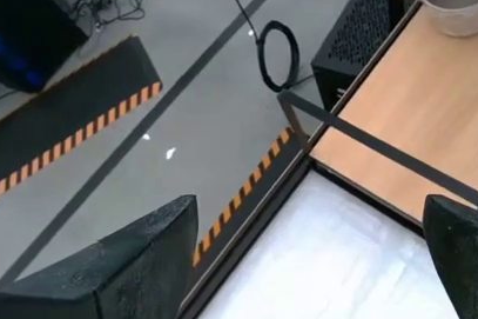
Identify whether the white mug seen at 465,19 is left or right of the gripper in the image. Right.
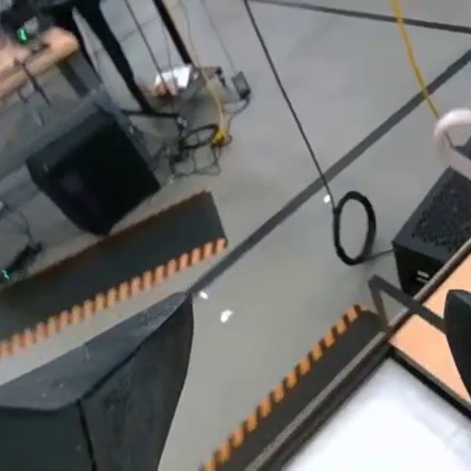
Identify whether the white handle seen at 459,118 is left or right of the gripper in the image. Right.
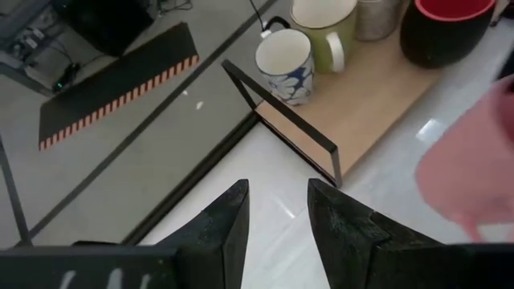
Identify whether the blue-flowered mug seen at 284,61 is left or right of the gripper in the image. Right.
